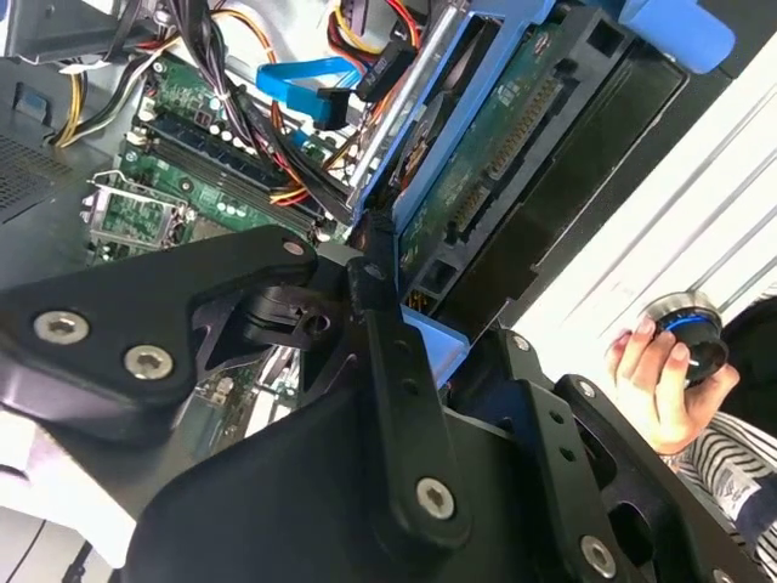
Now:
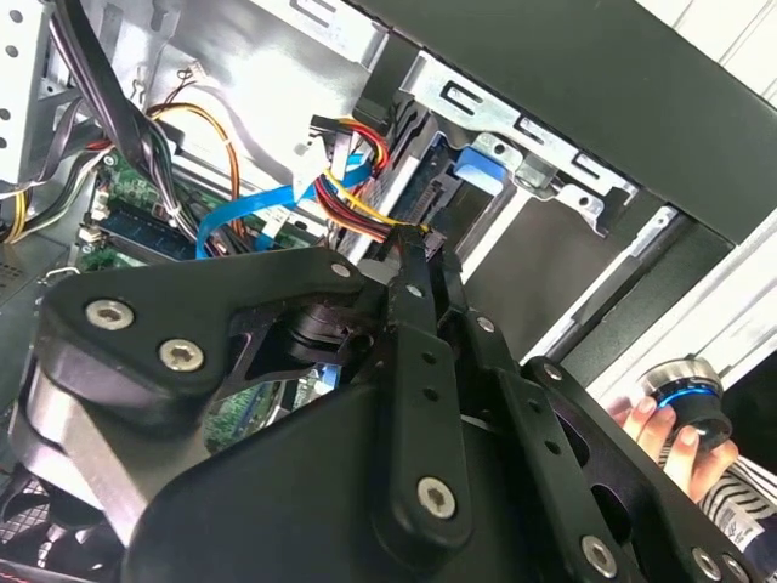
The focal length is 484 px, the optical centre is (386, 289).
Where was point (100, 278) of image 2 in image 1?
on the gripper
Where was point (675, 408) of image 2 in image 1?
[674, 334]
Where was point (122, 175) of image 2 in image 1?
[168, 83]
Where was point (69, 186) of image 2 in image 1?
[120, 90]
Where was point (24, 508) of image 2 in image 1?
hidden
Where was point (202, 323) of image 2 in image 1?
on the gripper
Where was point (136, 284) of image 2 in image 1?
on the gripper
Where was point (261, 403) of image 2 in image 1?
hidden
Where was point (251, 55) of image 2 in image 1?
out of view
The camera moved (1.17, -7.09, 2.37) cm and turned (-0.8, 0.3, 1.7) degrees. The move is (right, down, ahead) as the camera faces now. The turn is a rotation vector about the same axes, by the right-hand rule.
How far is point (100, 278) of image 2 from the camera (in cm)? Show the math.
In image 1: it moves with the camera, so can't triangulate
Estimated depth: about 7.3 cm
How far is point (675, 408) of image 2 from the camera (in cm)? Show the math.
In image 1: (674, 334)
Lens distortion: small
Without the rotation = (674, 334) rotated by (0.8, -0.3, -1.7) degrees = (671, 319)
Disparity in y = 319 - 408 = -89 px
Pixels from centre = 319 - 289 = 30 px
Depth = (focal length * move down - pixels from centre * move ahead) / disparity = (484 * (-7.09) - 30 * 2.37) / (-89) = (-3431.56 - 71.1) / (-89) = -3502.66 / (-89) = 39.4 cm
